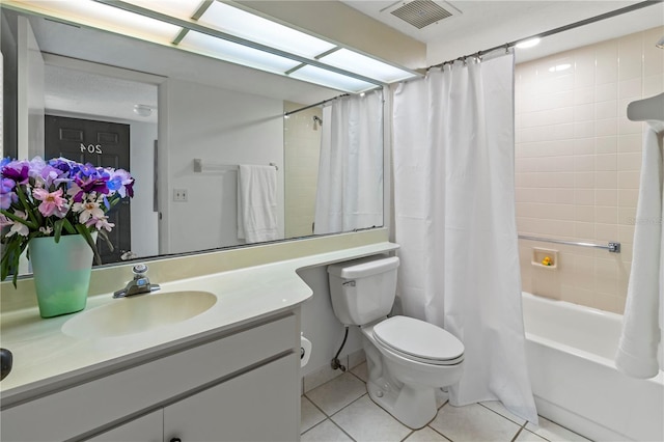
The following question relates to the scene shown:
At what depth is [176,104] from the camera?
141cm

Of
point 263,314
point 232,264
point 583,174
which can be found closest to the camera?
point 263,314

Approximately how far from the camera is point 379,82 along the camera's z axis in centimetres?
213

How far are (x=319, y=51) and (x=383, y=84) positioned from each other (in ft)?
1.96

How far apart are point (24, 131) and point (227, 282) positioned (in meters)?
0.88

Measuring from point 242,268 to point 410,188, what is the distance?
1221 millimetres

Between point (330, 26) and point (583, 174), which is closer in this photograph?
point (330, 26)

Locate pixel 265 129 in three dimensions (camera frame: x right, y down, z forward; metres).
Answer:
(-0.37, -0.51, 1.71)

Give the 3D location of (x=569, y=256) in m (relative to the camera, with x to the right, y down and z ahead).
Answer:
(1.75, 0.26, 2.29)

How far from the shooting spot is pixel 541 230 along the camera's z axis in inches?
95.5

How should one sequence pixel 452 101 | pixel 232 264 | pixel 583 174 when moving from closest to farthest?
pixel 232 264 < pixel 452 101 < pixel 583 174

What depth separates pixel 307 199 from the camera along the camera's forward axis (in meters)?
1.93

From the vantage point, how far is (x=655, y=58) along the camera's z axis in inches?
74.7

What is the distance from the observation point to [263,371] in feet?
3.37

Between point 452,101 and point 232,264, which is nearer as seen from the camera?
point 232,264

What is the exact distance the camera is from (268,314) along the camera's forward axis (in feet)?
3.36

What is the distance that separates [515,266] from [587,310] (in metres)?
0.95

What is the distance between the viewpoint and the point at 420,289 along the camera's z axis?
81.7 inches

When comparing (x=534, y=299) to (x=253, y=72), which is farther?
(x=534, y=299)

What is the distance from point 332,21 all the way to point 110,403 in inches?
73.1

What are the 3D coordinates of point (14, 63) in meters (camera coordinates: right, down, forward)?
(-1.08, -0.53, 1.05)

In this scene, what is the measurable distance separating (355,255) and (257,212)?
621 millimetres

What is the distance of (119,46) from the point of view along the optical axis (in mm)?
1257
